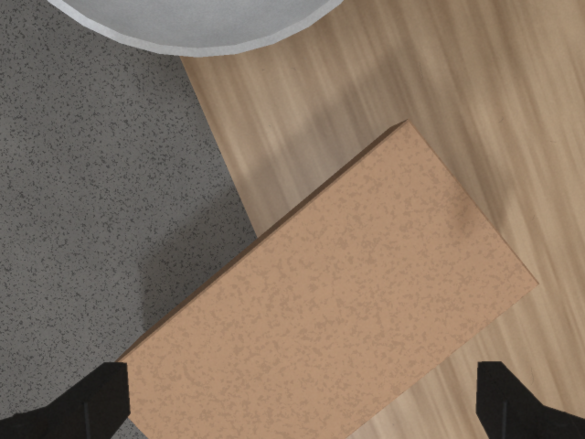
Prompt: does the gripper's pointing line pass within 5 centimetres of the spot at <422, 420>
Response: No

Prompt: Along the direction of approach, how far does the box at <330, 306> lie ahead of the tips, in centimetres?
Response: 5.1 centimetres

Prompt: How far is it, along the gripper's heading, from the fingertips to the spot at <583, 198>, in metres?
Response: 0.104 metres

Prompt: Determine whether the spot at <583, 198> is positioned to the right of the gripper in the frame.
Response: Yes

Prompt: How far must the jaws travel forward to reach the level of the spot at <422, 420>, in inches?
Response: 3.9 inches

